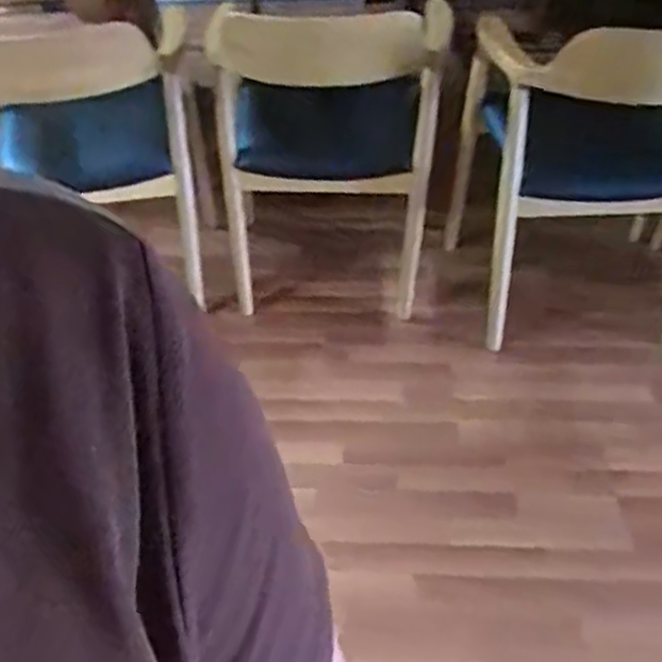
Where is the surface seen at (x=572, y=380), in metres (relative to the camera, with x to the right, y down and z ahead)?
(0.575, 0.121, 1.783)

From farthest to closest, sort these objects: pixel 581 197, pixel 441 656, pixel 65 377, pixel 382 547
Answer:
1. pixel 581 197
2. pixel 382 547
3. pixel 441 656
4. pixel 65 377

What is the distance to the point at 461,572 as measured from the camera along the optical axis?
4.631 ft

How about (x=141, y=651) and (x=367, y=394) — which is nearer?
(x=141, y=651)

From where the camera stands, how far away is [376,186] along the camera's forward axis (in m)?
1.739

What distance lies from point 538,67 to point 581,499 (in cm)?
86.4

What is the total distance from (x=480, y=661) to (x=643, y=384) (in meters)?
0.795

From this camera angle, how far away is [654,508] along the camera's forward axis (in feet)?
4.923

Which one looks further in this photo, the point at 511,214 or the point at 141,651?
the point at 511,214

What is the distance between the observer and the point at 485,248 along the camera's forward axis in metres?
2.169

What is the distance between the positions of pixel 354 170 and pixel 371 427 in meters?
0.648

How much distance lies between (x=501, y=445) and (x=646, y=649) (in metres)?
0.535

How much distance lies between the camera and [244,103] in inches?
72.51

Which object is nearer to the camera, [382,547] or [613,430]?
[382,547]

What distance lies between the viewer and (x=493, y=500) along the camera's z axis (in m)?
1.536

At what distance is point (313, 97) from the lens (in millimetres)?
1788

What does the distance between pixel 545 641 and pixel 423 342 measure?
2.585ft

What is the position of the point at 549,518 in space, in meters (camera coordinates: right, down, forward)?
(0.449, 0.389, 1.516)

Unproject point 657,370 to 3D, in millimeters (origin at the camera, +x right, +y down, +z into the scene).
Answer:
(757, 96, 1750)

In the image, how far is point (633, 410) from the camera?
1.701 meters

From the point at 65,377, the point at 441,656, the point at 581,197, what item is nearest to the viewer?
the point at 65,377

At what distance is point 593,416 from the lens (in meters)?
1.719

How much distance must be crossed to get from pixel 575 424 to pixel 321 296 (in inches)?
28.84
